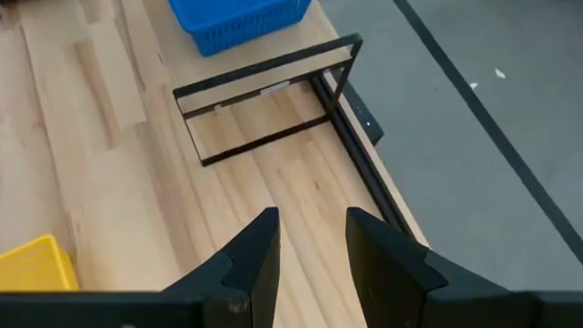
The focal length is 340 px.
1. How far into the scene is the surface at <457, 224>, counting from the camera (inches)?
Relative to the camera, the surface at <457, 224> sits at a depth of 53.5 inches.
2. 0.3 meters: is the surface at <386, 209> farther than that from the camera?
Yes
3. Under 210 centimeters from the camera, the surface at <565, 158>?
Yes
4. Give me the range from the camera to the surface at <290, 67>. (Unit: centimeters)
The depth of the surface at <290, 67> is 36.6 centimeters.
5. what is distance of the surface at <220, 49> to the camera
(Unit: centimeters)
Looking through the camera, the surface at <220, 49> is about 36.9 centimeters away.
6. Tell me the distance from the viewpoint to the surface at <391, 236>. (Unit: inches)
Seen from the camera, the surface at <391, 236> lies at a depth of 3.3 inches.
